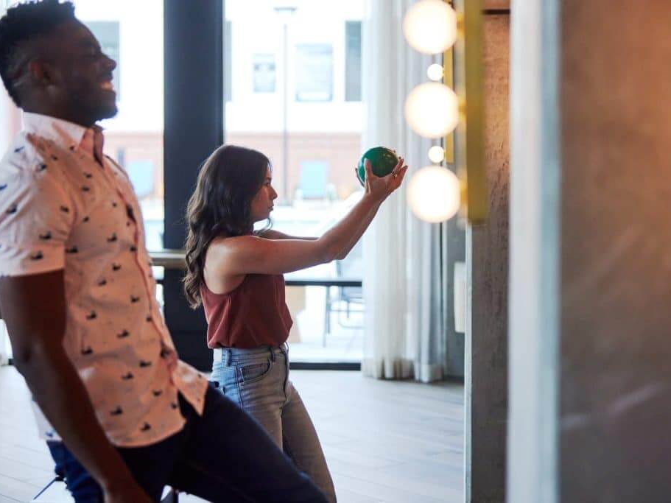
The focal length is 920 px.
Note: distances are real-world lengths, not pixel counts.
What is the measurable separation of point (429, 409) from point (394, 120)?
179 cm

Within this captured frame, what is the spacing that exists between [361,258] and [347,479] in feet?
8.54

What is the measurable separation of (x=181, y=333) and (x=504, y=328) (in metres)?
3.66

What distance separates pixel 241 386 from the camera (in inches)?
88.3

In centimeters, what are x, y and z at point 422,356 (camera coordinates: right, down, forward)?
(52, 63, 554)

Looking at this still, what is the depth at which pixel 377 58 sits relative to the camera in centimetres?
555

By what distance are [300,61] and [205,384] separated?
4.61 m

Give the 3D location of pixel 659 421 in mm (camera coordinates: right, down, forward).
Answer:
(346, 182, 986)

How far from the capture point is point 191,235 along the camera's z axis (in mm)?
2397

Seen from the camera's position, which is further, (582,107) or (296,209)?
(296,209)

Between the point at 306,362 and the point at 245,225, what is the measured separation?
3.65 meters

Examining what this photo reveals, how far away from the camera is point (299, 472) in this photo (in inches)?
62.8

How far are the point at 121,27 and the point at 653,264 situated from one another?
548 centimetres

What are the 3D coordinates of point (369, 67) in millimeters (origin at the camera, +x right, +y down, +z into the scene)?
(206, -1119, 5588)

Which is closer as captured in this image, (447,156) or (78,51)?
(78,51)

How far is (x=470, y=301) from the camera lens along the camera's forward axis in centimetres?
252

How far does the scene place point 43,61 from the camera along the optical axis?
4.54 ft

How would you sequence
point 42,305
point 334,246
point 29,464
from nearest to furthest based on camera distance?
point 42,305
point 334,246
point 29,464

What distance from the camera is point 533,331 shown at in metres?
1.02

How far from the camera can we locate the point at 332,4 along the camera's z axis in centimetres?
591

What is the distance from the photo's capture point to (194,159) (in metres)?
5.88

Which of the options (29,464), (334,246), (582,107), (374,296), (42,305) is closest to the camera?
(582,107)
